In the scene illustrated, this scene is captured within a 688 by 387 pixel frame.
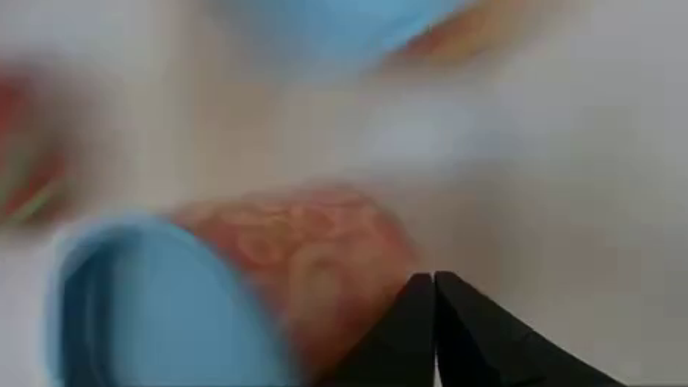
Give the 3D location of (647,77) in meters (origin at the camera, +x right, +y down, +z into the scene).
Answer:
(0.065, -0.025, 0.097)

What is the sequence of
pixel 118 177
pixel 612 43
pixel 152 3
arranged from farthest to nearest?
pixel 118 177 > pixel 152 3 > pixel 612 43

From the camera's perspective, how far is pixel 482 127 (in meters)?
0.116

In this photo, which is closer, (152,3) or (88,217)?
(152,3)

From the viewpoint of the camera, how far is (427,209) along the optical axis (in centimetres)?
12.6

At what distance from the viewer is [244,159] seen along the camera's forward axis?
0.154 metres

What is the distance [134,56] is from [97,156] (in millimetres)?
43

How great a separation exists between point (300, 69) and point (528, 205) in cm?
7.4

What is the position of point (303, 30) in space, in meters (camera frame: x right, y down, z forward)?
(-0.011, -0.046, 0.137)

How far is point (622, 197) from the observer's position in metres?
0.102

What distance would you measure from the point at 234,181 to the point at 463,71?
3.19 inches

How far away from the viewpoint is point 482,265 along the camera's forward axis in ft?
0.394

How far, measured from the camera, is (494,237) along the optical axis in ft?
0.386

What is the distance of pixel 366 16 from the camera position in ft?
0.417

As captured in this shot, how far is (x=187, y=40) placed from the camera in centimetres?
15.9

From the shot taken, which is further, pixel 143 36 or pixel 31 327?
pixel 31 327

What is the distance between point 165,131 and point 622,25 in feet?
0.462

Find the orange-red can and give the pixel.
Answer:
(340, 256)
